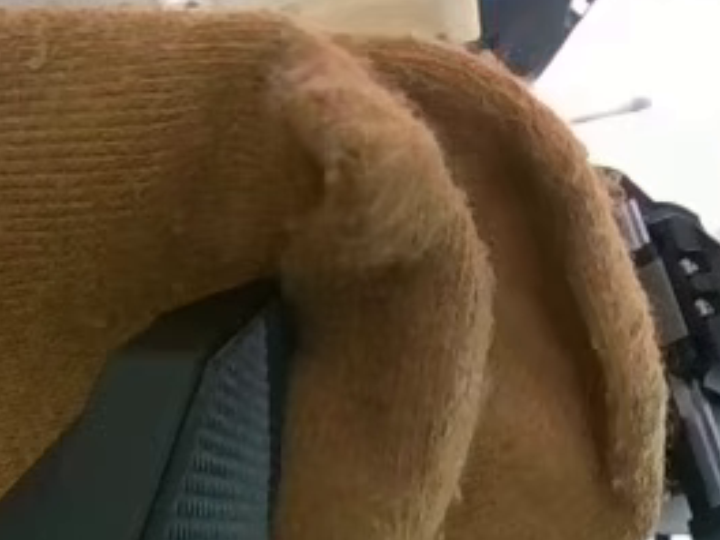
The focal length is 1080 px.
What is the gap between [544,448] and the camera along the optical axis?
4.43 inches

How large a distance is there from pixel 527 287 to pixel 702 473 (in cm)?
10.7

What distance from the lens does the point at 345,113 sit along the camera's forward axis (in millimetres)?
88

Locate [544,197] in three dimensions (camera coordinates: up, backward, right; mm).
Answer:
(7, -105, 18)

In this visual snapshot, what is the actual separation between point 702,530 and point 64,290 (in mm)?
142

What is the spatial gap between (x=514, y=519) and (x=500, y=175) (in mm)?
36

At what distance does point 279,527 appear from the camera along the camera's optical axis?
0.308ft

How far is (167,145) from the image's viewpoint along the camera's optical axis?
0.096 m

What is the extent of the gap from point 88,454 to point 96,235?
32 millimetres

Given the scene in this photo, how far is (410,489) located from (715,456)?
126mm

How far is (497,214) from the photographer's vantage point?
10.8 cm

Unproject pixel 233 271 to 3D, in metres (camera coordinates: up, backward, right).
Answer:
(0.000, -0.098, -0.011)

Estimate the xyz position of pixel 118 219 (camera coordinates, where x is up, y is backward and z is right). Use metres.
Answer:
(0.005, -0.097, -0.021)

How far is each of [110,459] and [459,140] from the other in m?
0.050

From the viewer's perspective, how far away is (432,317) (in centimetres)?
9.3

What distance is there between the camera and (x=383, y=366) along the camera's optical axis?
94mm

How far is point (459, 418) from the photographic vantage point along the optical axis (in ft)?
0.312

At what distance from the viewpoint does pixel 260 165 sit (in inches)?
3.73
